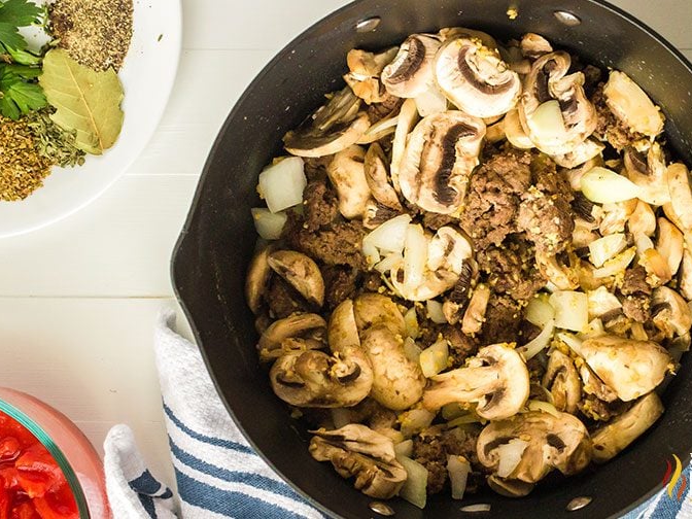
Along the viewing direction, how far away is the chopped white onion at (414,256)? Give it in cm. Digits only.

59.9

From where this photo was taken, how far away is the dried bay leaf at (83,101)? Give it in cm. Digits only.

65.5

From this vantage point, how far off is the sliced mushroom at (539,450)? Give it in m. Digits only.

0.586

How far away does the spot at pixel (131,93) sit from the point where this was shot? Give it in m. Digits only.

0.662

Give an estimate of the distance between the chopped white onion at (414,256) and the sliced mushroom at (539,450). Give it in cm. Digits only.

10.6

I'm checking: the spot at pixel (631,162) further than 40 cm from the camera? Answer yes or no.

Yes.

